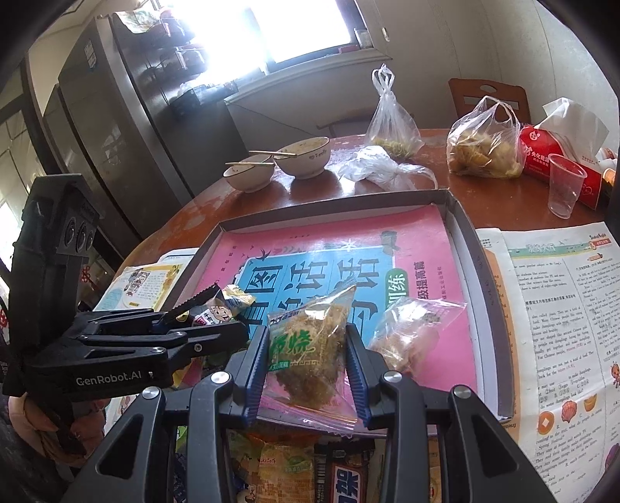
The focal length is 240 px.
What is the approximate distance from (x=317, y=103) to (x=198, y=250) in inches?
44.87

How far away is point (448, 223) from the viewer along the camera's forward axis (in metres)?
0.210

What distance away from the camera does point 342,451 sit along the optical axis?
11.6 centimetres

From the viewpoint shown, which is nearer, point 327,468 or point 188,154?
point 327,468

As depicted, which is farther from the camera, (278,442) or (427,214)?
(427,214)

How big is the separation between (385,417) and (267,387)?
2.44 inches

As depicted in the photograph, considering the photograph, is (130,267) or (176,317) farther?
(130,267)

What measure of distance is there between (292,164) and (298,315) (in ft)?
1.177

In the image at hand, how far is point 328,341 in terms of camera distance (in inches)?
3.80

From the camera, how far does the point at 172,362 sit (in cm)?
9.8

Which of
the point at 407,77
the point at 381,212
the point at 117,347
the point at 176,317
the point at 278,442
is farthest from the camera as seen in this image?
the point at 407,77

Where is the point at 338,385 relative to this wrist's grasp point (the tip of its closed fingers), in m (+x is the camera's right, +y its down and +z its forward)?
(0.013, 0.015, -0.032)

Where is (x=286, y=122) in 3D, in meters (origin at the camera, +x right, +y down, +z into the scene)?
(-0.116, -0.816, 1.124)

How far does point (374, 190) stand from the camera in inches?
13.24

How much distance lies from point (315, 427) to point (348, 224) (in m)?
0.215

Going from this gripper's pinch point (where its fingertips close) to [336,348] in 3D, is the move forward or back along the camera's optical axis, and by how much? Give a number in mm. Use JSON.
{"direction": "back", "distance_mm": 30}

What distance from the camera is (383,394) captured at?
0.072 meters

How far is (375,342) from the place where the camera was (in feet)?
0.430

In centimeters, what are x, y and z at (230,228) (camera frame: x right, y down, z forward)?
(-10.9, -6.0, 32.3)

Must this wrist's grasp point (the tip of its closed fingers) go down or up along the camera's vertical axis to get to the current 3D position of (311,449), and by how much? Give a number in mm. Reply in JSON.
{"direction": "down", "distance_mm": 71}

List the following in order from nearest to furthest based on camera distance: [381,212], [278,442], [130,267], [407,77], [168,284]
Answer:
[278,442] → [381,212] → [168,284] → [130,267] → [407,77]

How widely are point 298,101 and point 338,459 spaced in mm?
1365

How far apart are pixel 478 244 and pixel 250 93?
1.353 meters

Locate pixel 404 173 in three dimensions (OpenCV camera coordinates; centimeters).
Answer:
(12.4, -12.5, 26.9)

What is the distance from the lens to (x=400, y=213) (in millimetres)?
246

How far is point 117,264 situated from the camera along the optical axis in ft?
4.444

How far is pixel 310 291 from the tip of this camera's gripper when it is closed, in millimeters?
89
